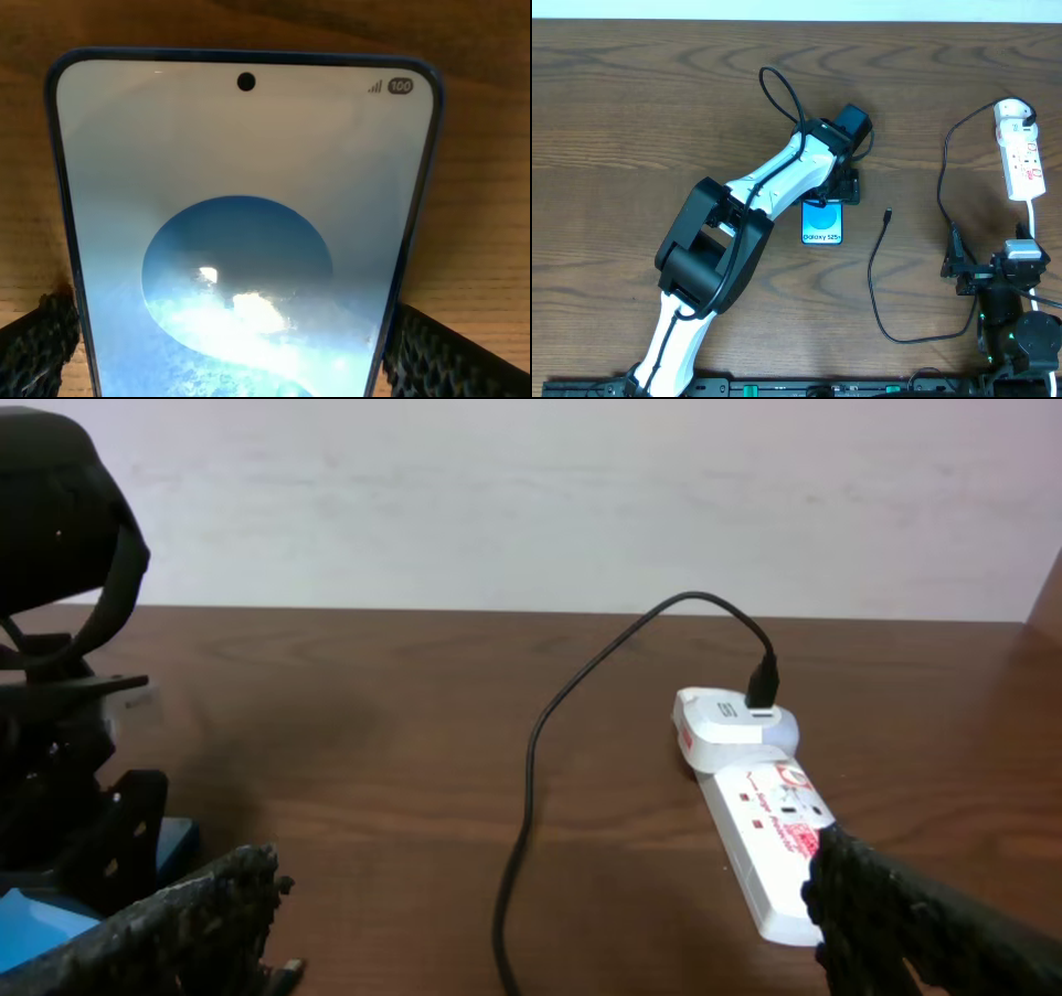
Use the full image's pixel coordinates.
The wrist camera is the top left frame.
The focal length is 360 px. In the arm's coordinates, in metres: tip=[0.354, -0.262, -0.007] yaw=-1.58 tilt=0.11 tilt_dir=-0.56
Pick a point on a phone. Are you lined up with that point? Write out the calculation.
Phone: at (247, 198)
Spot straight below the gripper: (224, 326)
Error right in the picture ≈ 0.005 m
Error up in the picture ≈ 0.039 m
Picture right, in the arm's axes = (cos(yaw), sin(yaw)) = (cos(-1.58), sin(-1.58)) = (-0.009, -1.000)
Picture up, in the arm's axes = (-sin(yaw), cos(yaw)) = (1.000, -0.009)
Move = error right × picture right + error up × picture up = 0.005 × (-0.009, -1.000) + 0.039 × (1.000, -0.009) = (0.039, -0.005) m
Goal = tip + move = (0.354, -0.262) + (0.039, -0.005) = (0.393, -0.267) m
Distance to move = √(0.039² + (-0.005)²) = 0.039 m
Lined up (within 0.02 m)? 0.039 ≥ 0.02, so no
